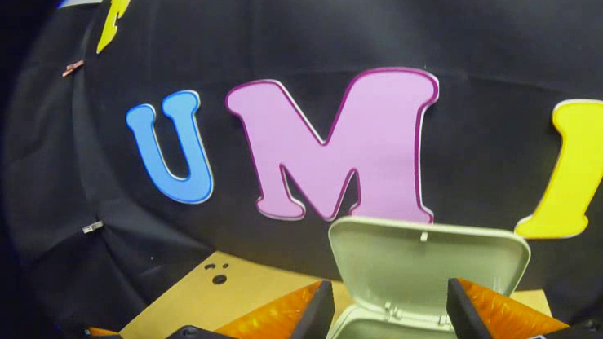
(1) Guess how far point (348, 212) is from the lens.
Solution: Maybe 46.9 cm.
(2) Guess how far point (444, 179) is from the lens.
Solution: Maybe 35.3 cm.
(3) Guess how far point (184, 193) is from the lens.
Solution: Maybe 66.9 cm.
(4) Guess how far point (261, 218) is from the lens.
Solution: Maybe 59.9 cm.
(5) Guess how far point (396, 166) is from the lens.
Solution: Maybe 37.8 cm.
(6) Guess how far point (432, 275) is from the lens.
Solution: Maybe 21.0 cm.
